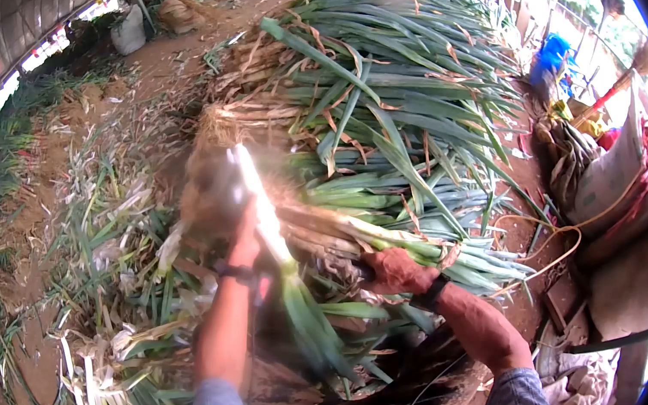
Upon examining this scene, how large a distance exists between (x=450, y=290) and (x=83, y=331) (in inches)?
59.66

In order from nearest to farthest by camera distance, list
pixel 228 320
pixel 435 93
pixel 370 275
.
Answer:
pixel 228 320 → pixel 370 275 → pixel 435 93

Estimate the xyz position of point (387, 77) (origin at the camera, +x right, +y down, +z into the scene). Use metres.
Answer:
(0.163, -0.302, 0.583)

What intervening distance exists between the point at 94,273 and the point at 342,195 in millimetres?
1160

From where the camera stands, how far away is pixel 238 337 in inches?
14.11

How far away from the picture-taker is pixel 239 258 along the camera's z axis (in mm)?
443

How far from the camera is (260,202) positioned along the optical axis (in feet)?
1.710

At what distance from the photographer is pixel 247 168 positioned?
53.1cm

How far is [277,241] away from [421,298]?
0.976 ft

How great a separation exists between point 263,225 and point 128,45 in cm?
322.7

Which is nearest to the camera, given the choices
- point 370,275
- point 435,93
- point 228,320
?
point 228,320

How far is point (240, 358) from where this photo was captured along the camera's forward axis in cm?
34.5

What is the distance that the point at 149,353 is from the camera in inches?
24.70

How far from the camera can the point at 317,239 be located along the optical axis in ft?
1.926

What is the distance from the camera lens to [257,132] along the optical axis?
78.1 cm

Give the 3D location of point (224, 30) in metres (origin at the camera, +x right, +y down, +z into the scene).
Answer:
(-0.917, -1.721, 2.061)

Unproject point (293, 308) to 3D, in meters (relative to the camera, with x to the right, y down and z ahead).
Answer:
(-0.056, 0.214, 0.501)

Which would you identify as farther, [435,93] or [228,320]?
[435,93]

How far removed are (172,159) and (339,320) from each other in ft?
3.687

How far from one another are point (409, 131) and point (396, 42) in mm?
241

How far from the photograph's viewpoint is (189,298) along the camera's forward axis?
2.527 feet

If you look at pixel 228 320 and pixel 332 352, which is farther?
pixel 332 352
